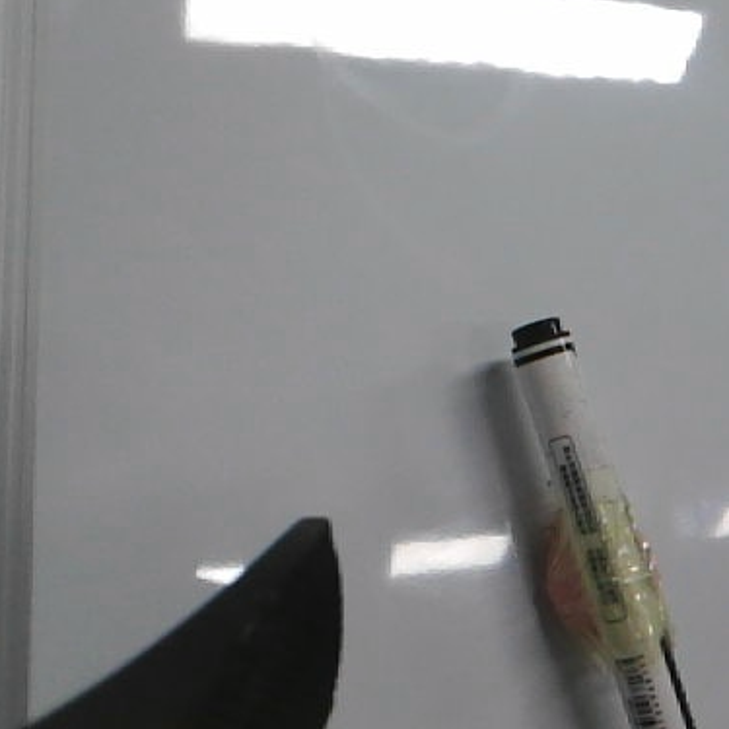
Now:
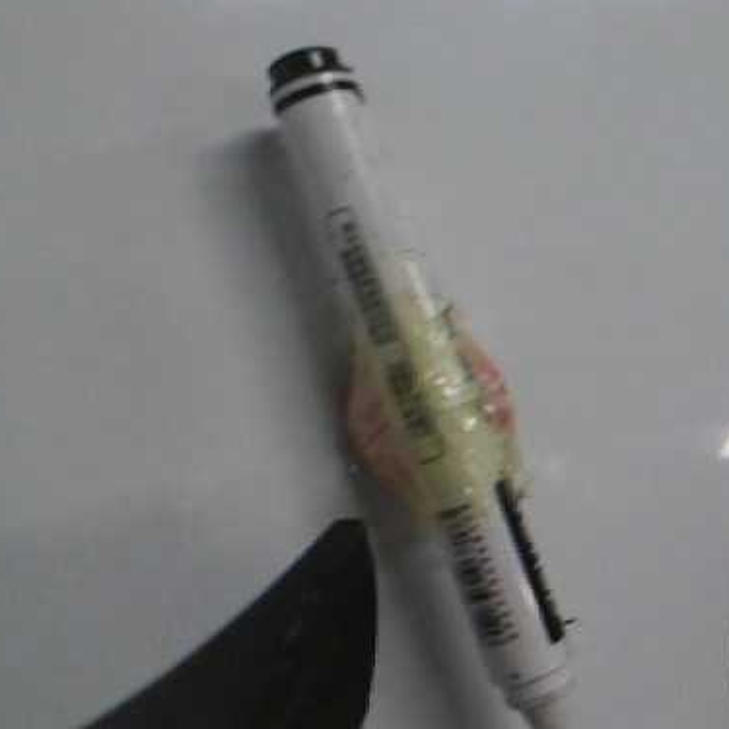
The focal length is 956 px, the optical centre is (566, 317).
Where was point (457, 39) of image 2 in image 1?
[628, 290]
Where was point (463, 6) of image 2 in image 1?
[633, 264]
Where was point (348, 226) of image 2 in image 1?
[567, 449]
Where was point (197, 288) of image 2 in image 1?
[452, 483]
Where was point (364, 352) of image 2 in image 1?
[569, 538]
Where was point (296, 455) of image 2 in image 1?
[513, 608]
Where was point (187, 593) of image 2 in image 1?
[440, 710]
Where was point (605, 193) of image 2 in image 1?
[728, 403]
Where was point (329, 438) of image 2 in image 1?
[534, 594]
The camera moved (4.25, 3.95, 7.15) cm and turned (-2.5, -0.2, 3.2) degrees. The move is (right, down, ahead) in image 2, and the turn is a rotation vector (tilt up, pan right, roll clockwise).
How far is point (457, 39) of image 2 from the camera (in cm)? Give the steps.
Same point in image 1: (628, 290)
Lens distortion: small
Corrected for the turn = (628, 290) rotated by (2.5, 0.2, -3.2) degrees = (629, 245)
Parallax in y = 245 - 39 = 206 px
Pixels from centre = 245 - 317 = -72 px
Depth = (focal length · move down - pixels from centre · move ahead) / parallax = (956 · 3.95 - (-72) · 7.15) / 206 = (3776.2 - (-514.8)) / 206 = 4291 / 206 = 20.8 cm
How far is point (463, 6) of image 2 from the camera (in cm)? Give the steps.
Same point in image 1: (633, 264)
Lens distortion: small
Corrected for the turn = (633, 264) rotated by (2.5, 0.2, -3.2) degrees = (632, 218)
Parallax in y = 218 - 6 = 212 px
Pixels from centre = 218 - 317 = -99 px
Depth = (focal length · move down - pixels from centre · move ahead) / parallax = (956 · 3.95 - (-99) · 7.15) / 212 = (3776.2 - (-707.85)) / 212 = 4484.05 / 212 = 21.2 cm
